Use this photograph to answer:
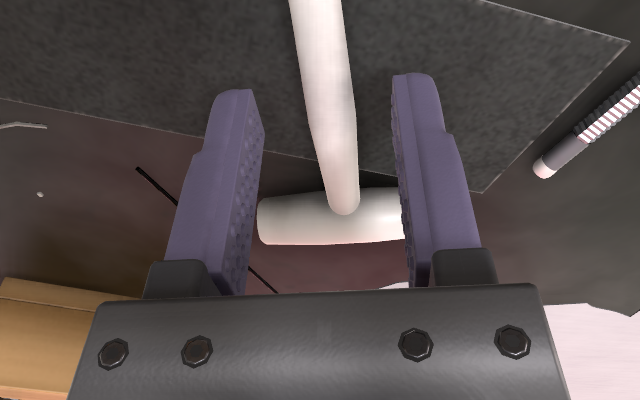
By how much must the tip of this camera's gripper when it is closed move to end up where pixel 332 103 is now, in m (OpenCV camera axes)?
(0.002, -0.001, 0.000)

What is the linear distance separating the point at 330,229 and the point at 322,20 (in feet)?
0.264

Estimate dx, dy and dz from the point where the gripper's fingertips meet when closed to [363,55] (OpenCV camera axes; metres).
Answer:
(0.011, -0.015, 0.006)

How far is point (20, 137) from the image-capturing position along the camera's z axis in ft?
0.537

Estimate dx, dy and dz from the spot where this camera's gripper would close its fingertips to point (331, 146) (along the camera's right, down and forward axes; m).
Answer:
(0.002, 0.010, 0.013)

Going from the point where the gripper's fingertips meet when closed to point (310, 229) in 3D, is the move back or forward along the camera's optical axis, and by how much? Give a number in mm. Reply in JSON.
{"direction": "forward", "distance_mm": 43}

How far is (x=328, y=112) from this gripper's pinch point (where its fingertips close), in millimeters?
3

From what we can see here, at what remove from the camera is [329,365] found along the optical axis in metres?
0.065

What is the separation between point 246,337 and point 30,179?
0.506 ft

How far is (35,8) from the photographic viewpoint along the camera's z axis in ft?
0.408

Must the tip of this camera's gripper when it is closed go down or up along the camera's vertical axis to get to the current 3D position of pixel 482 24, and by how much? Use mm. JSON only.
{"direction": "up", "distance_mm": 21}

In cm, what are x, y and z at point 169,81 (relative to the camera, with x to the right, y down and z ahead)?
(-4.6, -3.6, 14.2)

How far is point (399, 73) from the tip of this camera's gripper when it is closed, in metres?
0.027

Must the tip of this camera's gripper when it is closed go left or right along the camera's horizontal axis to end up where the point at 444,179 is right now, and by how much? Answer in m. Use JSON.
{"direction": "right", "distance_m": 0.024}

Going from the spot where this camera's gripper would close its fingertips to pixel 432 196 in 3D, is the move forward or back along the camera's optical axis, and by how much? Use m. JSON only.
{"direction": "back", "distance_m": 0.035}

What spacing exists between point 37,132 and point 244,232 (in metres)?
0.103

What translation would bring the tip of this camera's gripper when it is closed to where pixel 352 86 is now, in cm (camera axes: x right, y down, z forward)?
(0.9, -0.9, 1.4)

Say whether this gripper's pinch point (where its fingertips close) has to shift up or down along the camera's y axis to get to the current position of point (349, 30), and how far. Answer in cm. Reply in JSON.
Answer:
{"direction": "up", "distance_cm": 2.0}

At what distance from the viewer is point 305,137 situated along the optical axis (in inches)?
6.29

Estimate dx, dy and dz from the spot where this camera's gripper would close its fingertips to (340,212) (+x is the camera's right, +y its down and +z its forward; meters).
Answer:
(0.006, 0.030, 0.040)
